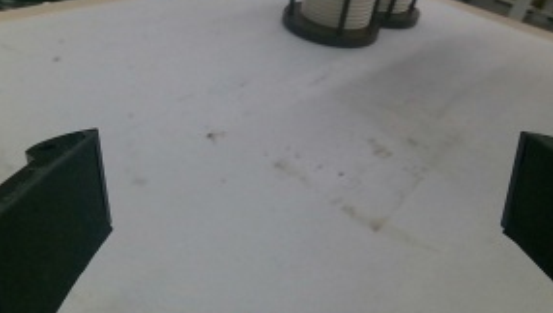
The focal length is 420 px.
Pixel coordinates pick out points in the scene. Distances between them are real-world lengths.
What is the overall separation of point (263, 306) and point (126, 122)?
0.157m

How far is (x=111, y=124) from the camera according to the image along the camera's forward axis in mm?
273

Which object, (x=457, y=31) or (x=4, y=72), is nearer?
(x=4, y=72)

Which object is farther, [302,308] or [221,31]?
[221,31]

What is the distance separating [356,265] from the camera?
21.3 cm

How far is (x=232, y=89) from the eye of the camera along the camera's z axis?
32.9cm

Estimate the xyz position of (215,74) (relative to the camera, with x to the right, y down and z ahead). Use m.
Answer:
(-0.051, -0.068, 0.345)

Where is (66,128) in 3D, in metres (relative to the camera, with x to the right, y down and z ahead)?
(-0.134, -0.018, 0.263)

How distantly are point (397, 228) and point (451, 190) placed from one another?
5.9 cm

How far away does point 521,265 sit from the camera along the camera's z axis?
0.230 metres

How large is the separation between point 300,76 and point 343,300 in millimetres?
217

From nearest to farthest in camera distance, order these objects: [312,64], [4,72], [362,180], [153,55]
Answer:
[362,180]
[4,72]
[153,55]
[312,64]

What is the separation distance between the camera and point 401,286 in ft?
0.680

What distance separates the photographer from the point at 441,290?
0.209 metres

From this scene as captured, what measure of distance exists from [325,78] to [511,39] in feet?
1.019

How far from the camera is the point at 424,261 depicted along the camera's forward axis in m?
0.222

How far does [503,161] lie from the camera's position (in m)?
0.308

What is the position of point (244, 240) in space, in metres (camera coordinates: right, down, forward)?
(-0.016, 0.043, 0.215)

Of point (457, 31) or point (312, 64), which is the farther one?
point (457, 31)

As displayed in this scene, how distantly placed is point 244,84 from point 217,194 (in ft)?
0.425

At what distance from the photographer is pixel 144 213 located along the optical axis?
0.219 m

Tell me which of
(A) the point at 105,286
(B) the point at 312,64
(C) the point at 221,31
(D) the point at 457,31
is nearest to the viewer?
(A) the point at 105,286

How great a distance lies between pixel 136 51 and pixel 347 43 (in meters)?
0.205
